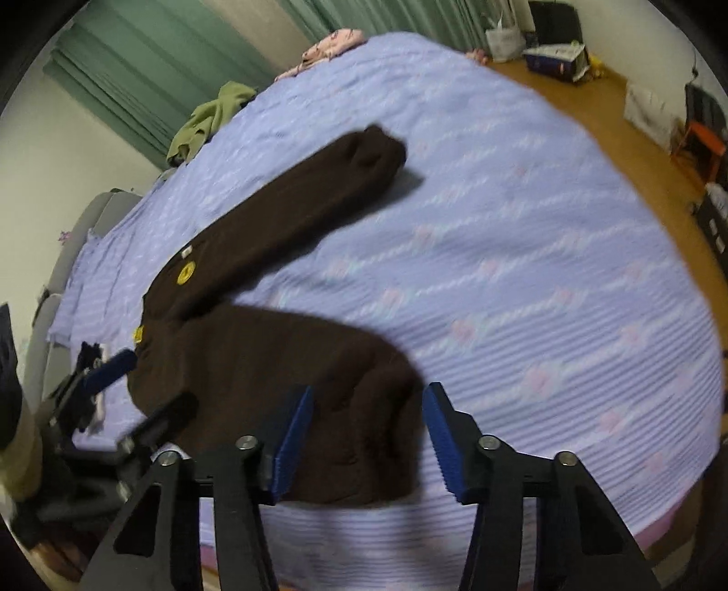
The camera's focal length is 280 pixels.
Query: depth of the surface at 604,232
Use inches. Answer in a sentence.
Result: Measured from the camera, the surface at 604,232 is 7.1 in away.
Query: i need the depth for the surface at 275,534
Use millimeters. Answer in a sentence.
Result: From where the picture was taken, the surface at 275,534 is about 190 mm away.
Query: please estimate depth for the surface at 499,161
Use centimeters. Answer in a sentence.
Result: Along the camera's viewing axis, the surface at 499,161 is 24.9 cm out.
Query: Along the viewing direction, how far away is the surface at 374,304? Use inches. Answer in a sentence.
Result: The surface at 374,304 sits 9.3 in from the camera.
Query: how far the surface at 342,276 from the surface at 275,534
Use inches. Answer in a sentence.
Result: In the real scene, the surface at 342,276 and the surface at 275,534 are separated by 10.2 in, point to point.
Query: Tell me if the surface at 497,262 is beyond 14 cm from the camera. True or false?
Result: true
